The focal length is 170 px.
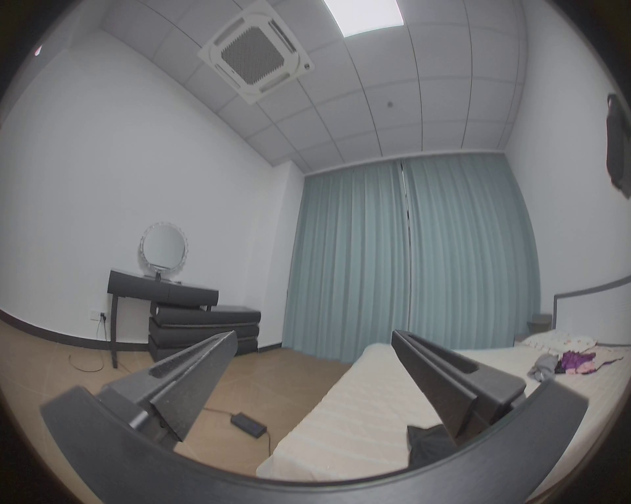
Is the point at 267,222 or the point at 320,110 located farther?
the point at 267,222

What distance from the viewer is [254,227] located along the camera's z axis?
8.073 ft

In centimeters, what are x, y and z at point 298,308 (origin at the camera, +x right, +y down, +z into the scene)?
(-22.9, 79.4, 233.7)

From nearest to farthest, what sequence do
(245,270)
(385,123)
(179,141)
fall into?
(179,141), (385,123), (245,270)

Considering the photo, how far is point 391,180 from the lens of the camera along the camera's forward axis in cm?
217.2

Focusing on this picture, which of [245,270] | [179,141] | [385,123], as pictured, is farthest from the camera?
[245,270]

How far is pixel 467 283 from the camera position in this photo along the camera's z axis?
1.440 meters

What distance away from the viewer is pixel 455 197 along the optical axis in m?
1.702

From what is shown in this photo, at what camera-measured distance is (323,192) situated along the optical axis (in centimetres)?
268.4

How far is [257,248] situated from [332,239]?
3.507 ft

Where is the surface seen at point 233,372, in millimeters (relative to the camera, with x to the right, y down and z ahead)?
(-744, 1111, 1277)

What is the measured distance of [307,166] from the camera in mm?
2735

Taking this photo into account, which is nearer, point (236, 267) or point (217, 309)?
point (217, 309)

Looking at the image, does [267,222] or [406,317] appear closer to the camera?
[406,317]

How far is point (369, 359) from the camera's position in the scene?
107.2cm

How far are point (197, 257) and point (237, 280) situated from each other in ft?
2.126

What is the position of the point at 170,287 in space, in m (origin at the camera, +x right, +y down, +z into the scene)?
(-1.218, 0.298, 1.163)

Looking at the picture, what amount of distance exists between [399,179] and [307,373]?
266.9cm

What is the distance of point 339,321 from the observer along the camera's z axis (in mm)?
2013

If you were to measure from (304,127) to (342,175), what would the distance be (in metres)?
0.967

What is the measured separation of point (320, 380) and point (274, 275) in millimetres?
1402

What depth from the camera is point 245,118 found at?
1793mm

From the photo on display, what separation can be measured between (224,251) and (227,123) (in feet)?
5.825
